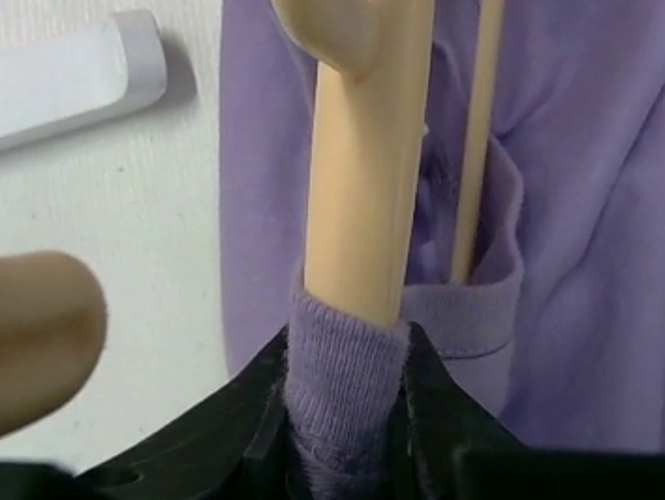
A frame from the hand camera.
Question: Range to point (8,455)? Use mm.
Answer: Roughly 296 millimetres

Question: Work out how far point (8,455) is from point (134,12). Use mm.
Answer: Roughly 178 millimetres

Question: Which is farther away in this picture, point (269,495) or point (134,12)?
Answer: Point (134,12)

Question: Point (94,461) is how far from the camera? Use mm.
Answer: Roughly 288 millimetres

